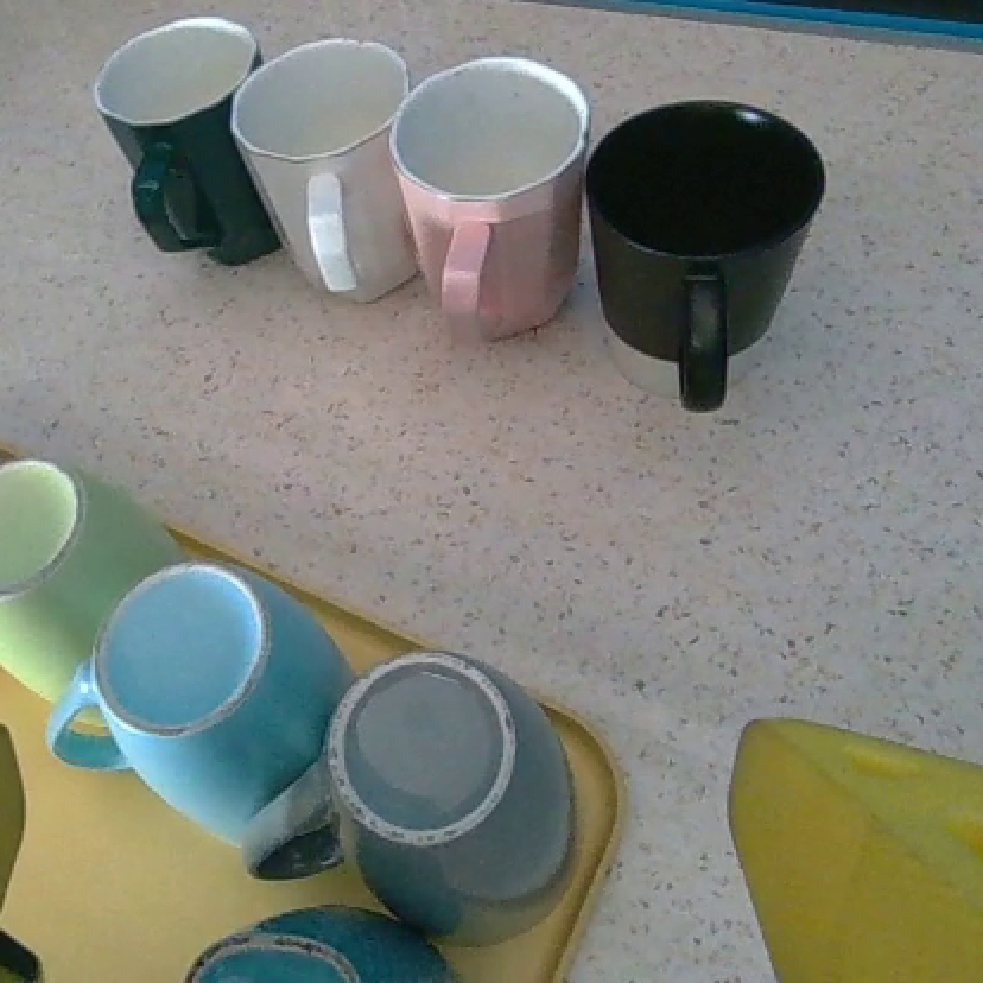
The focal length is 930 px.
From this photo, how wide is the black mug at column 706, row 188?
3.3 inches

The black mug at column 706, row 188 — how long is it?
4.8 inches

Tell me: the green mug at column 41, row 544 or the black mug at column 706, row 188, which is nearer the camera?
The green mug

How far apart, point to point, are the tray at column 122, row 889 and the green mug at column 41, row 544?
5.4 inches

